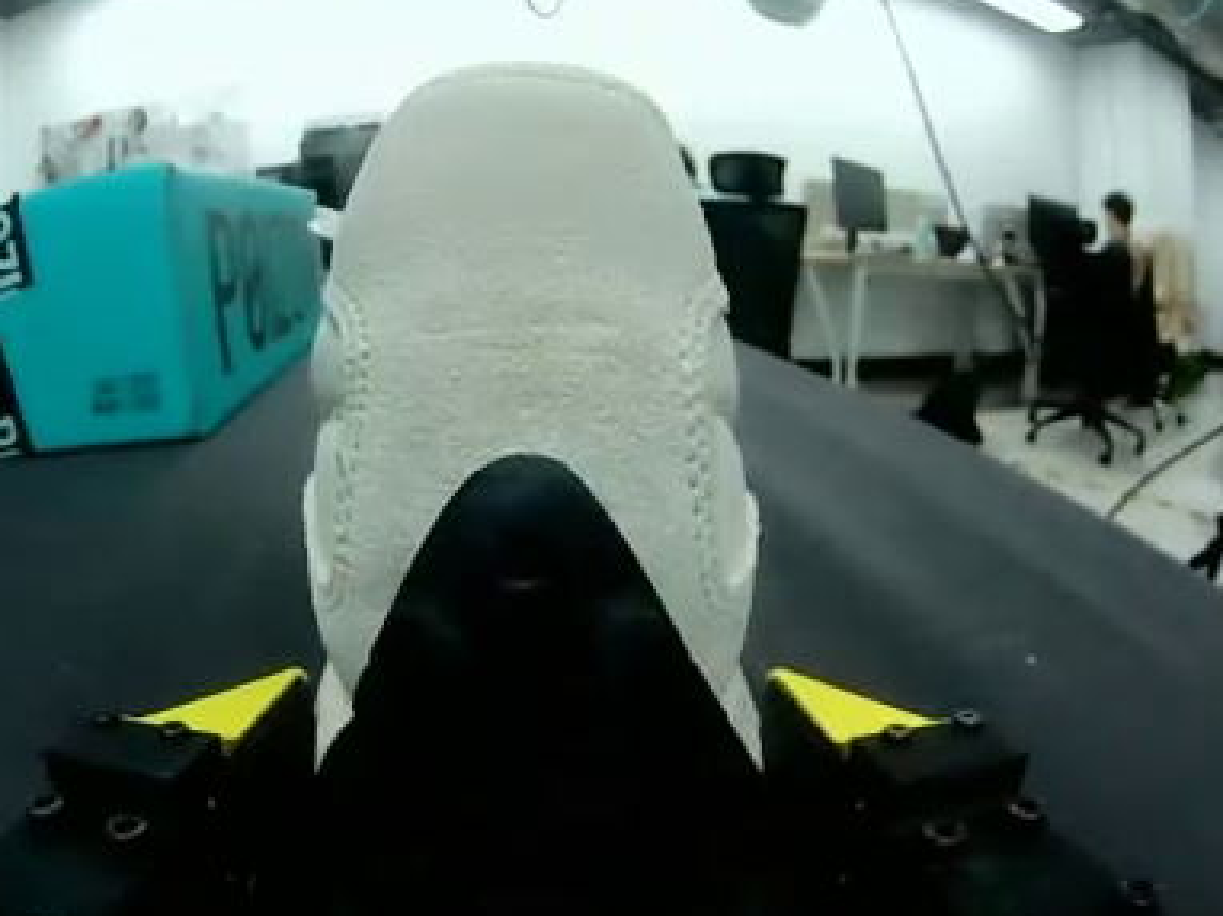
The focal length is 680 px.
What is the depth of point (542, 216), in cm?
9.6
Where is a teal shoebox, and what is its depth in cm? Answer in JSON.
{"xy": [107, 309], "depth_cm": 31.6}
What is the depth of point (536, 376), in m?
0.093
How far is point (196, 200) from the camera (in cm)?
34.5
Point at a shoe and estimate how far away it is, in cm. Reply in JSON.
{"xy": [526, 299], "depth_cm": 9.5}
